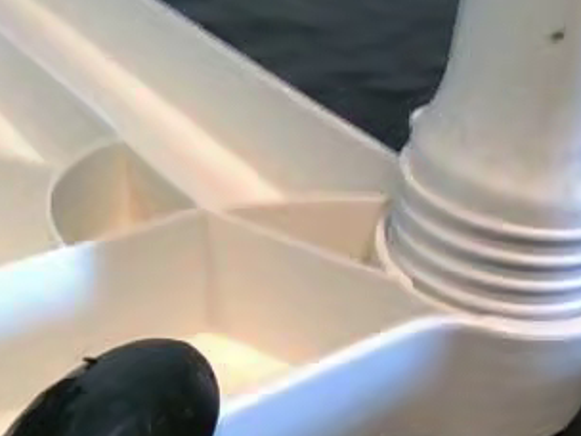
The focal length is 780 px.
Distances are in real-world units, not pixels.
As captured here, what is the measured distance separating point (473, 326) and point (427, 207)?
26 millimetres

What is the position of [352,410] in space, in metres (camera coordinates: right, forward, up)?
(0.012, 0.151, -0.038)

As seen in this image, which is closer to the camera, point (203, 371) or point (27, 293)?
point (203, 371)

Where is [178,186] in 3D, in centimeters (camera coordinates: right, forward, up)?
(-2.8, 20.1, 0.8)

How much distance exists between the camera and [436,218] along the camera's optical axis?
0.157m

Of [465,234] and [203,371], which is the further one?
[465,234]

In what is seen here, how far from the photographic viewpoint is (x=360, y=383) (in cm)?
14.7

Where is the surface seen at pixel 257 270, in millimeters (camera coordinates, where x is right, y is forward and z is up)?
(-8, 180, -12)

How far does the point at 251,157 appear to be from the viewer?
252mm

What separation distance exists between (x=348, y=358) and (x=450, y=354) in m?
0.027

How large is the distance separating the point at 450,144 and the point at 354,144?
0.210 feet

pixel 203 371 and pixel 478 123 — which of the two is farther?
pixel 478 123

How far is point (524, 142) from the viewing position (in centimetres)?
14.4

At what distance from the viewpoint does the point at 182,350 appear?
0.095 metres

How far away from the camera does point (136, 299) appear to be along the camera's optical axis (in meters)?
0.180

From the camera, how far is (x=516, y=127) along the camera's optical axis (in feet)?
0.470

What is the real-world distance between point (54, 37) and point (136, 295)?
185 millimetres

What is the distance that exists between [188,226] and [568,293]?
0.087 meters

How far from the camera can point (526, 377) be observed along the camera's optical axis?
0.157 m

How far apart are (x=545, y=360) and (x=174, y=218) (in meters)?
0.089

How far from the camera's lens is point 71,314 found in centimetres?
17.0
